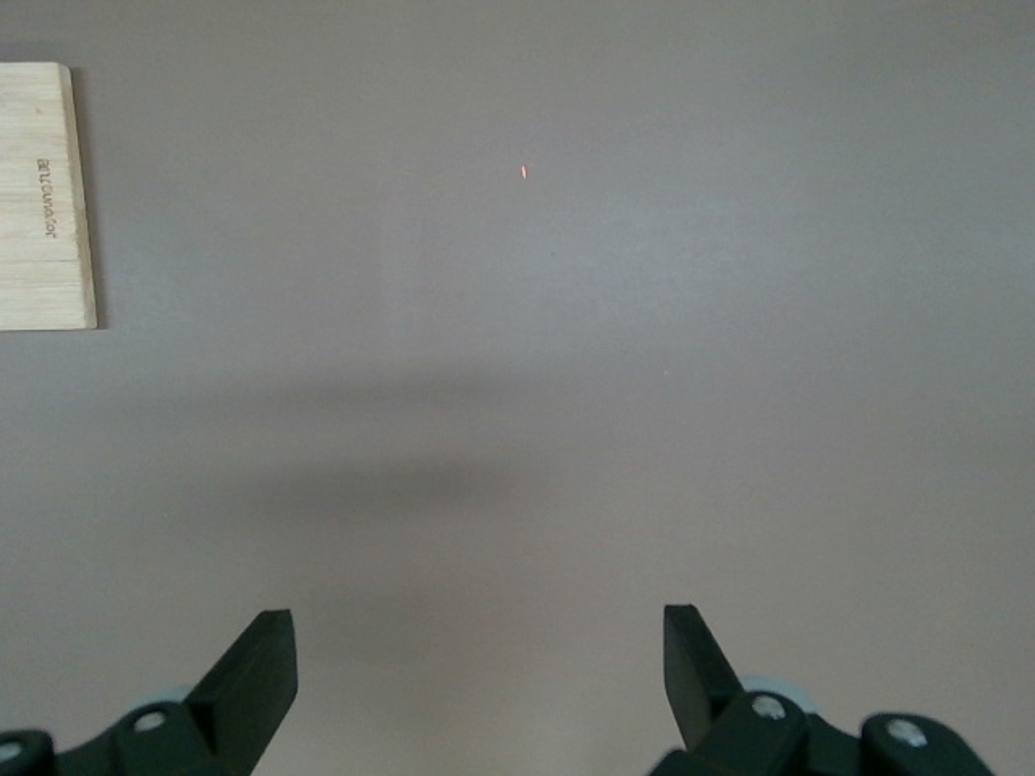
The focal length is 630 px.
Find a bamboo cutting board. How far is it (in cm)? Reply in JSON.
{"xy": [44, 246], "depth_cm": 58.2}
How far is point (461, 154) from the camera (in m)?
0.584
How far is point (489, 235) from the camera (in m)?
0.593
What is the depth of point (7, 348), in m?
0.608
